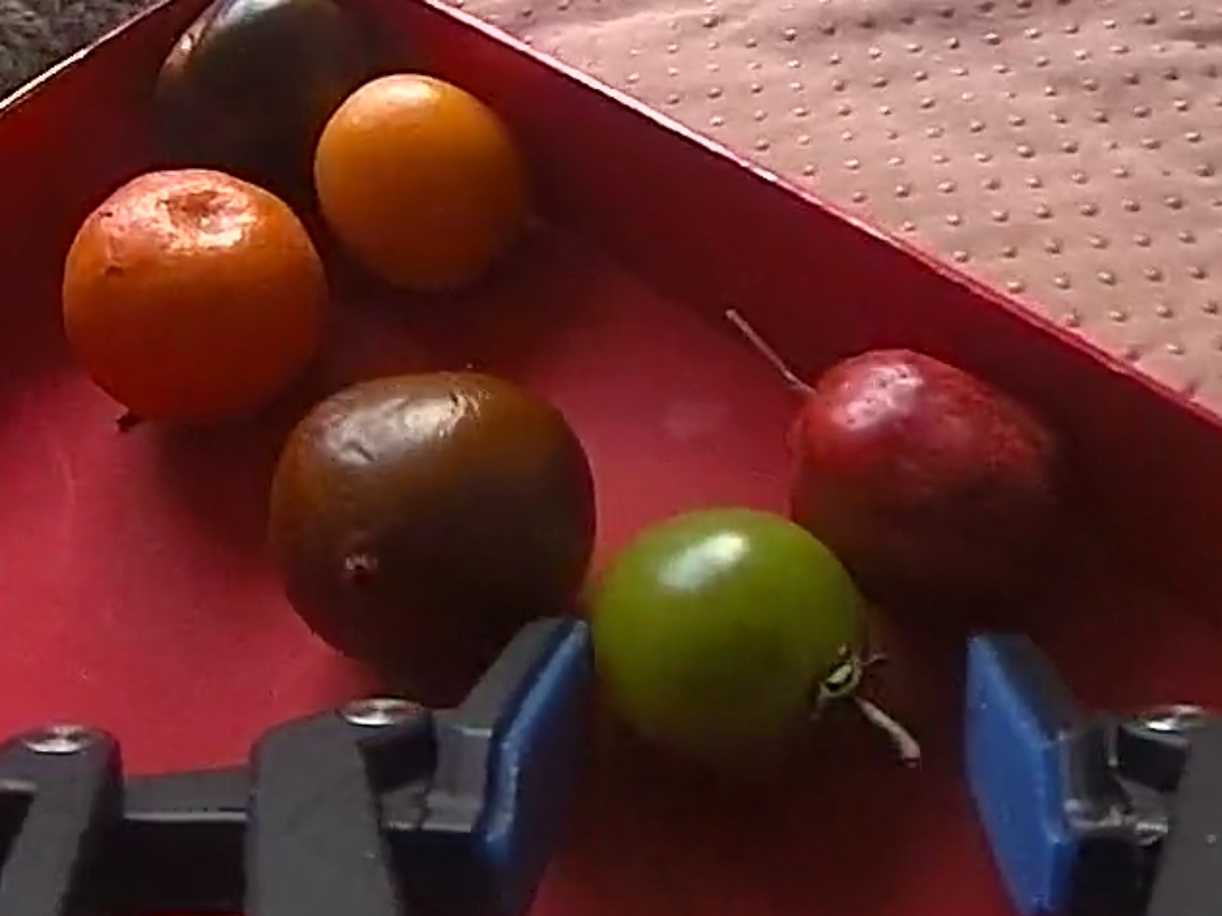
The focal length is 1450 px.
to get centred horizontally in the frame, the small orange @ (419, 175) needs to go right.
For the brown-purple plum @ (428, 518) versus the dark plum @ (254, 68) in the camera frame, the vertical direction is down.
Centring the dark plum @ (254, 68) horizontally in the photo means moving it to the right.
